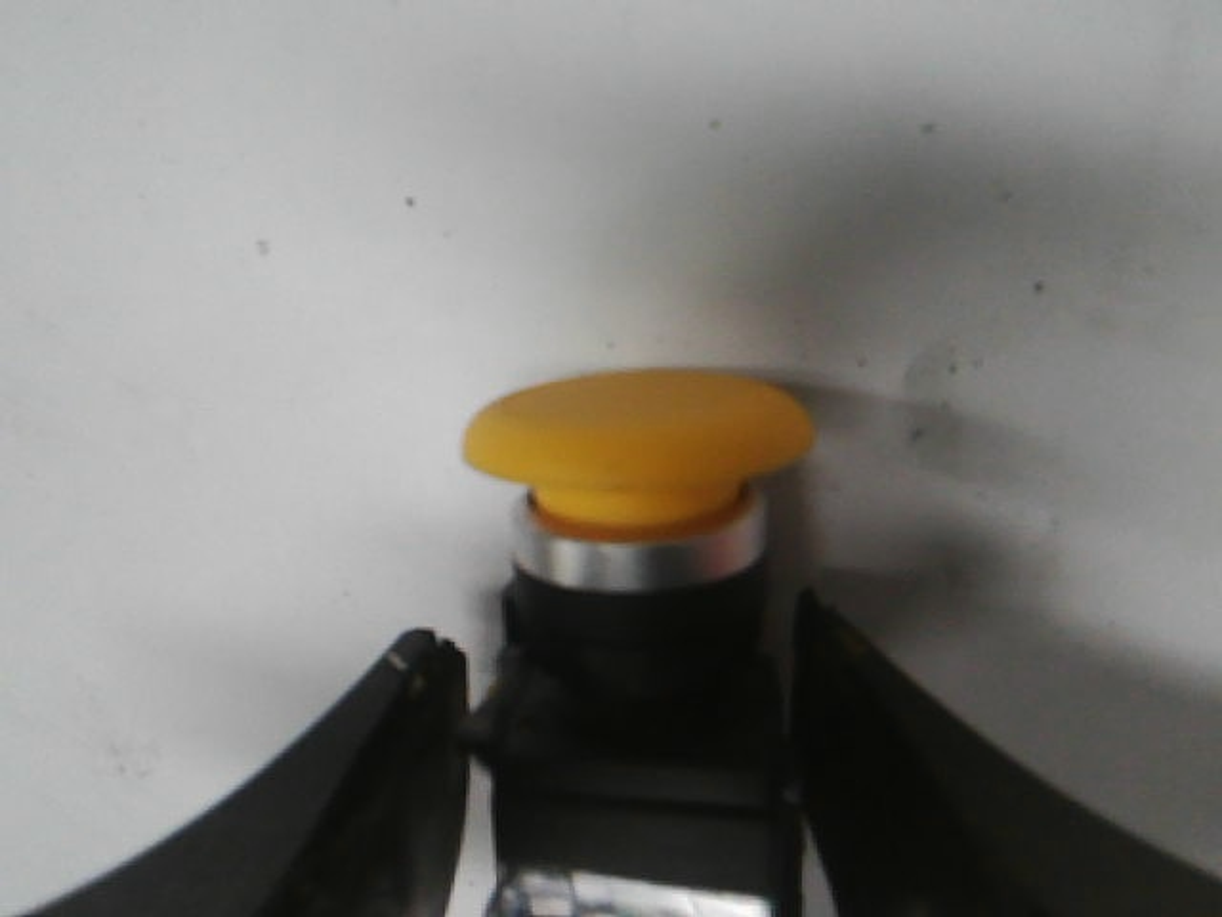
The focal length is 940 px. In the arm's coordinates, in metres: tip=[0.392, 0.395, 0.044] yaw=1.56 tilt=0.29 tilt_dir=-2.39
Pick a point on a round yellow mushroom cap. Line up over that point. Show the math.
Round yellow mushroom cap: at (638, 449)
Spot straight below the gripper: (628, 694)
Error right in the picture ≈ 0.006 m
Error up in the picture ≈ 0.034 m
Picture right, in the arm's axes = (cos(yaw), sin(yaw)) = (cos(1.56), sin(1.56)) = (0.011, 1.000)
Picture up, in the arm's axes = (-sin(yaw), cos(yaw)) = (-1.000, 0.011)
Move = error right * picture right + error up * picture up = 0.006 * (0.011, 1.000) + 0.034 * (-1.000, 0.011) = (-0.034, 0.006) m
Goal = tip + move = (0.392, 0.395) + (-0.034, 0.006) = (0.358, 0.401) m
Distance to move = sqrt((-0.034)^2 + 0.006^2) = 0.035 m
Lined up to begin with (within 0.02 m)? 0.035 >= 0.02, so no
